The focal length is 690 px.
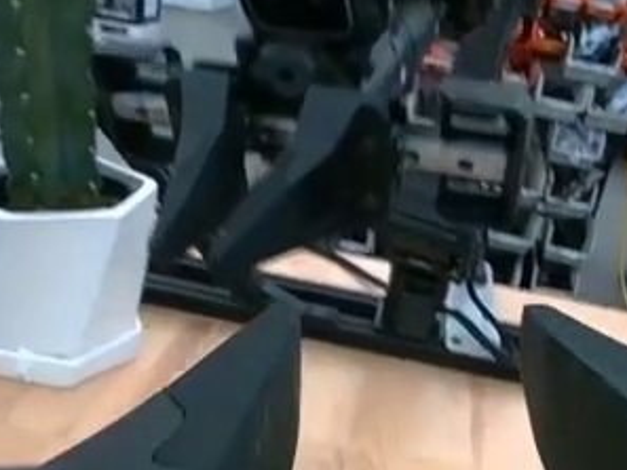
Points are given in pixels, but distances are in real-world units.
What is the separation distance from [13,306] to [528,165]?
0.387m

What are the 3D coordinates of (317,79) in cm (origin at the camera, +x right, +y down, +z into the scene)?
(0.2, -6.1, 26.1)

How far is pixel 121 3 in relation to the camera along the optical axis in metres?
5.192

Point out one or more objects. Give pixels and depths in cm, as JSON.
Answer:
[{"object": "potted cactus", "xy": [43, 83], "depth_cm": 44.9}]

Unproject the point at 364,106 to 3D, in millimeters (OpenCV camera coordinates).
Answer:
(18, -45, 235)

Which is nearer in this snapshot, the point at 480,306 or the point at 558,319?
the point at 558,319

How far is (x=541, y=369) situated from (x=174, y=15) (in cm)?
570.7

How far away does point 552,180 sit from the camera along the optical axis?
2.149 metres

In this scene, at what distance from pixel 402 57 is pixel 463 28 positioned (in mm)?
105

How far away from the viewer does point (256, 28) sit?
0.882 feet

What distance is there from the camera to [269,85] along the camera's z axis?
265 mm

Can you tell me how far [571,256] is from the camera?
2151 mm

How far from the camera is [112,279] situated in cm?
50.0

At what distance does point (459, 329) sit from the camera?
61.5 cm

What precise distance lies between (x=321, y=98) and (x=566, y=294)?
7.117ft

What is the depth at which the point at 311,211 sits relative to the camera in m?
0.239

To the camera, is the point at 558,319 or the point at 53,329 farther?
the point at 53,329

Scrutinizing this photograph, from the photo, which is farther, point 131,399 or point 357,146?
point 131,399
